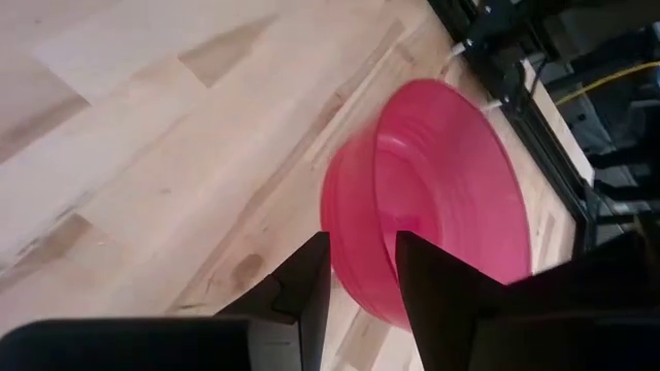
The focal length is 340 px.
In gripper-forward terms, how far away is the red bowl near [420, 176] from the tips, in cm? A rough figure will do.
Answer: Approx. 8 cm.
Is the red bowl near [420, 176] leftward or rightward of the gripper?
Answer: Right.
